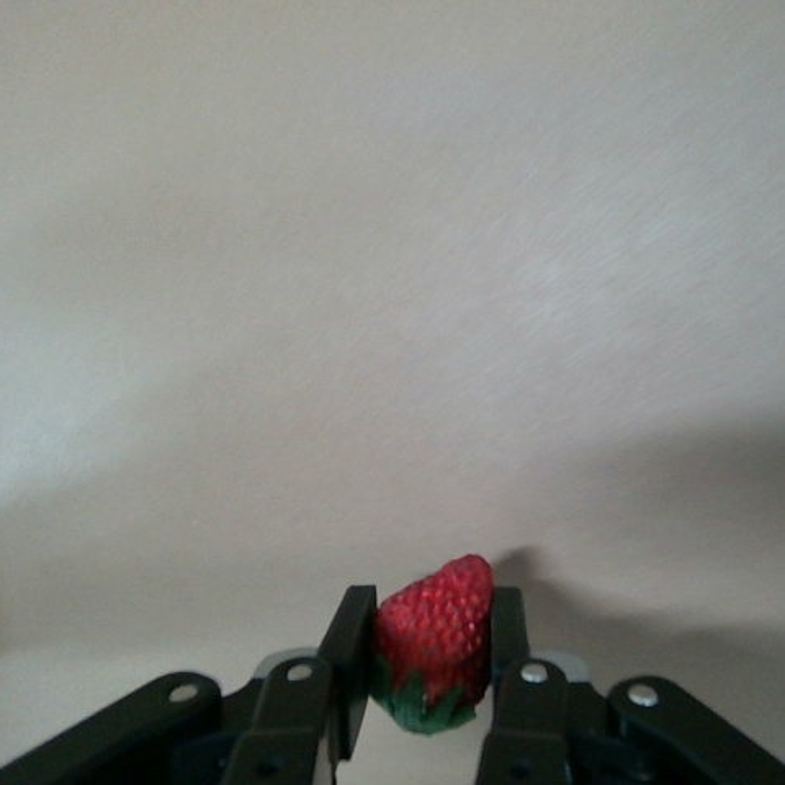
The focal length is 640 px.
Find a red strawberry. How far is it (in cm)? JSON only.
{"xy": [432, 625], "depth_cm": 13.8}
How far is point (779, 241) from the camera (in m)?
0.14
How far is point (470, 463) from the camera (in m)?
0.17
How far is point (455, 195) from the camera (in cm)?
17.2
